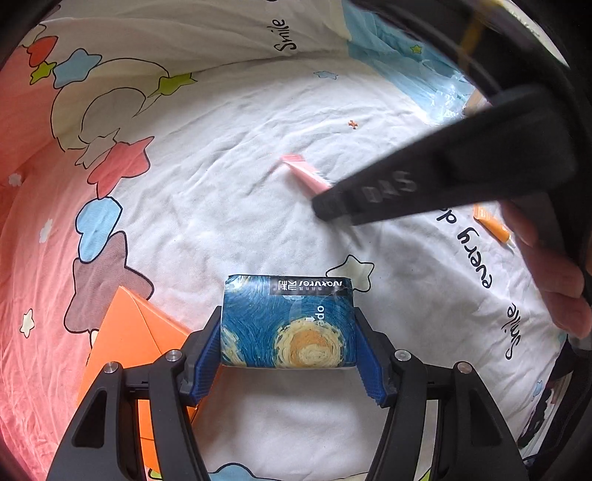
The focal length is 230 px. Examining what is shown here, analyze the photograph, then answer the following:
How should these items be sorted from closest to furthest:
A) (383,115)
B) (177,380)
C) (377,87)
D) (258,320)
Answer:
(177,380) < (258,320) < (383,115) < (377,87)

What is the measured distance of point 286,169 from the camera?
17.3 centimetres

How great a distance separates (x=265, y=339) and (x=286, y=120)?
19.6 centimetres

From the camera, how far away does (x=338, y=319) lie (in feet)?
0.327

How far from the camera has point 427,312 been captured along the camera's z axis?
0.138 meters

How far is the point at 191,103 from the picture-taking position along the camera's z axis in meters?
0.202

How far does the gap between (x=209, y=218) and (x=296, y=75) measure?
237 millimetres

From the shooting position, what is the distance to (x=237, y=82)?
0.725 feet

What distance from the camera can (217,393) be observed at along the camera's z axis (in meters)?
0.113

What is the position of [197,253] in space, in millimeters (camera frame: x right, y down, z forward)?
(-60, 0, 144)

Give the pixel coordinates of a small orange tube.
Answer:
[494, 224]

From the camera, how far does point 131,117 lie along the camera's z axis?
0.647 feet

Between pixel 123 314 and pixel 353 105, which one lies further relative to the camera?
pixel 353 105

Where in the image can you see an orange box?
[126,355]

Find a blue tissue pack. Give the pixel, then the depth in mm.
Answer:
(287,322), 99 mm

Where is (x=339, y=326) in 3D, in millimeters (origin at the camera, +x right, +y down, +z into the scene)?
(24, 33, 98)

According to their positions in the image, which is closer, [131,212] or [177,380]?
[177,380]

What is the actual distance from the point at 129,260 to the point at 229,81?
0.240 m

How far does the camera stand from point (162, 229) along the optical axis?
14.9 centimetres

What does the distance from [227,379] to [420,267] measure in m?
0.154
